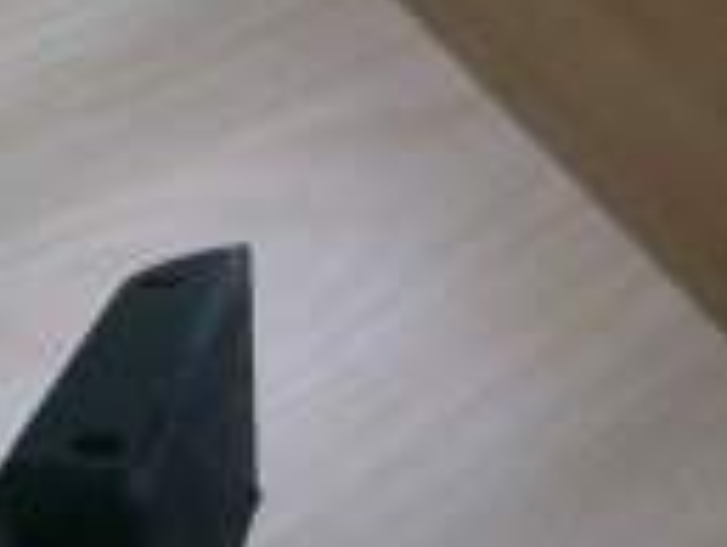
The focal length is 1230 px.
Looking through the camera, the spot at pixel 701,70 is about 16.1 centimeters away.
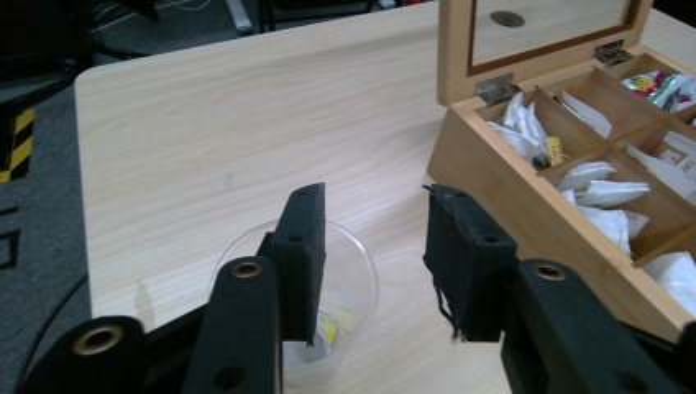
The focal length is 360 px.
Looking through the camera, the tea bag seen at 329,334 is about 23.1 centimeters away.
